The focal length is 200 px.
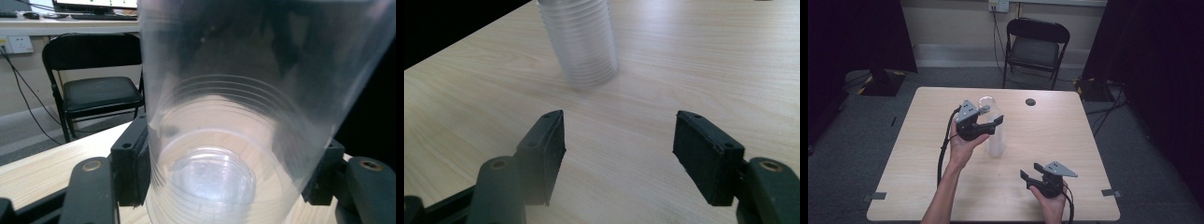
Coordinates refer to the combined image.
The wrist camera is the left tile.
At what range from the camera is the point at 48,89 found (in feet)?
3.98

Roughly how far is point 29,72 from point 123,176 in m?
1.42

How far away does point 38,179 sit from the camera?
0.32 metres

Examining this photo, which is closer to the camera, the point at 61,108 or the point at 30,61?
the point at 61,108

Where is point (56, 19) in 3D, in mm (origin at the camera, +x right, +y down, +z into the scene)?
(-853, -555, 1209)

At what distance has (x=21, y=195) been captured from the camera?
0.29 m

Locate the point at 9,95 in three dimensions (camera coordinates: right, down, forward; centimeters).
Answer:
(-103.8, -9.6, 110.9)

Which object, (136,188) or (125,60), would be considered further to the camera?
(125,60)

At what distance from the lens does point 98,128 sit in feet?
4.67

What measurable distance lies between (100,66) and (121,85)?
278 millimetres

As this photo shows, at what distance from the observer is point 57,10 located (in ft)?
4.52

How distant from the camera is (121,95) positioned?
110.2 cm

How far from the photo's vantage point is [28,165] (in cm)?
34.0

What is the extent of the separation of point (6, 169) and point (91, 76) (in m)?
1.15

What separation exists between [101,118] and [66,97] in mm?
493

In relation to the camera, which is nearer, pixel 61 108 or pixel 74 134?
pixel 61 108

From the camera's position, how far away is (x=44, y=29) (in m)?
1.09
